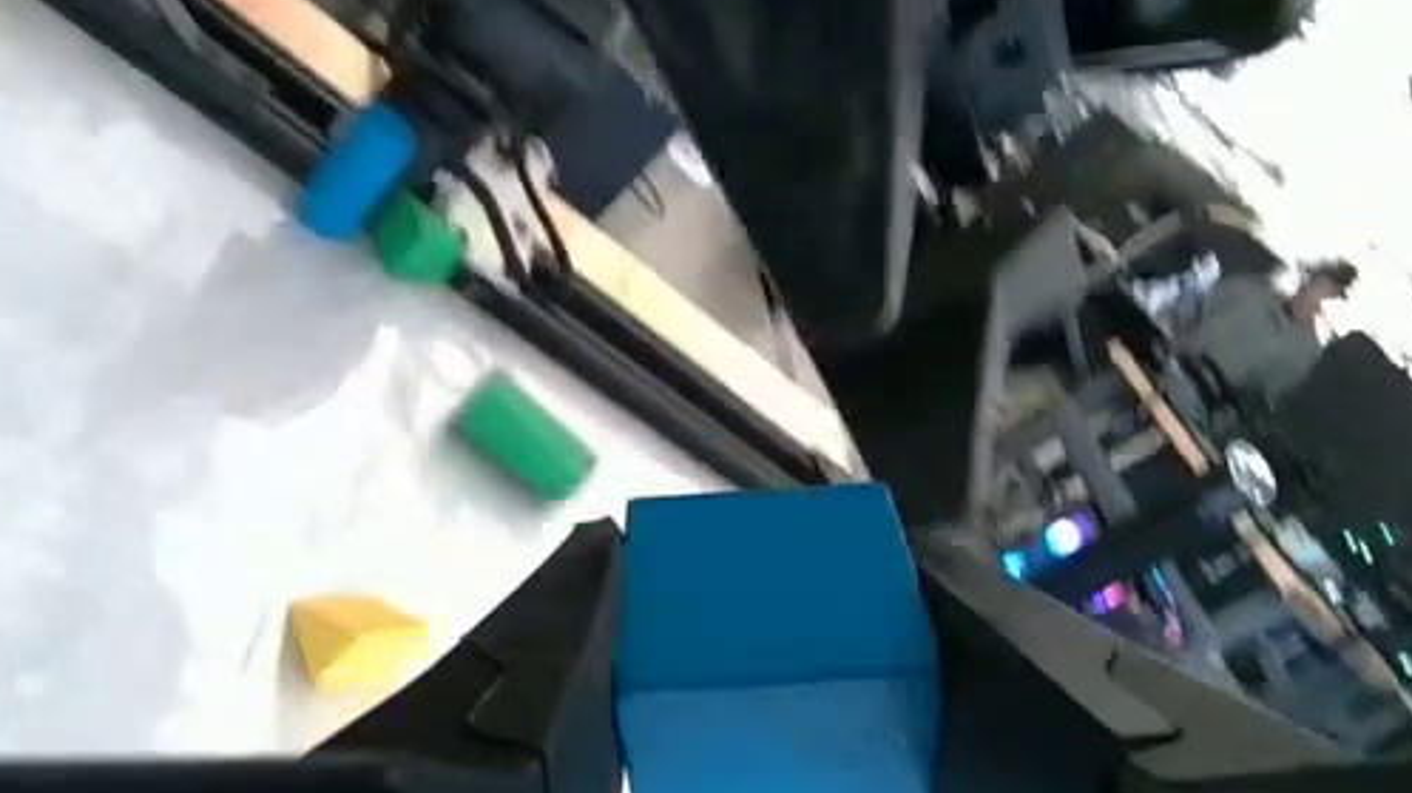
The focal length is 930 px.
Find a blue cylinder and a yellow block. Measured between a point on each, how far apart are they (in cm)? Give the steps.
Blue cylinder: pixel (362, 166), depth: about 41.9 cm
Yellow block: pixel (356, 635), depth: about 28.0 cm
Offset across the image: about 18.5 cm
Depth offset = 41.9 - 28.0 = 13.9 cm
Total distance = sqrt(offset across the image^2 + depth offset^2) = sqrt(18.5^2 + 13.9^2) = 23.1 cm
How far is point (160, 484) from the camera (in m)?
0.292
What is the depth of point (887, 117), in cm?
12.5
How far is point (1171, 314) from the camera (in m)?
3.678
